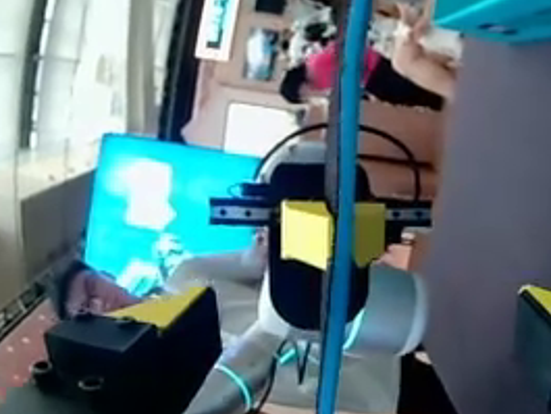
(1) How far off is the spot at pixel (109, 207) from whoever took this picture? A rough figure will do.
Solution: ~159 cm
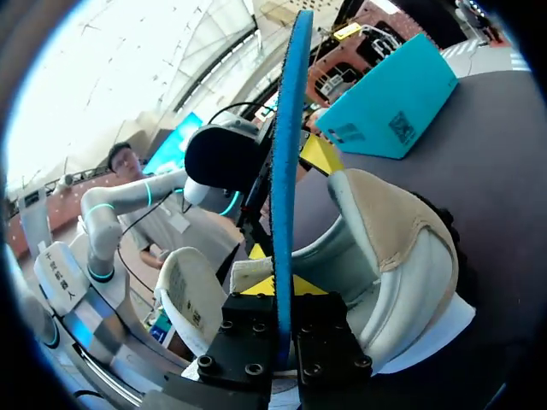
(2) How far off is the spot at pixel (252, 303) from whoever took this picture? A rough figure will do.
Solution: ~7 cm
